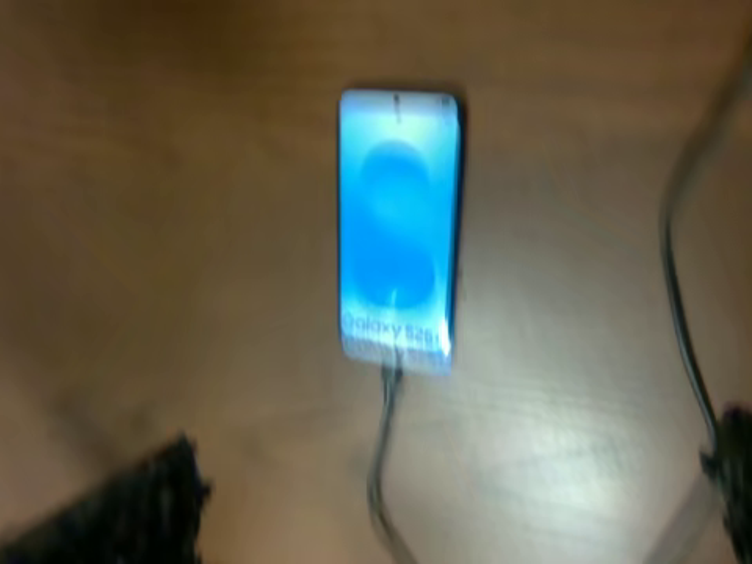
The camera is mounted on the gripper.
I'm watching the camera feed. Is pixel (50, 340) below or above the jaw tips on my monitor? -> In the picture, pixel (50, 340) is above the jaw tips.
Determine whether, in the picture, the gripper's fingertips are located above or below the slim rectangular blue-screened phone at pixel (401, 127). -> The gripper's fingertips appear below the slim rectangular blue-screened phone at pixel (401, 127) in the picture.
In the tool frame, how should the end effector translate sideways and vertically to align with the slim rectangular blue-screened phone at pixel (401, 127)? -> It's 2.1 cm left and 3.2 cm up.
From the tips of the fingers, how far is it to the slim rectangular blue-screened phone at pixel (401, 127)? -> Close to 21.6 cm.
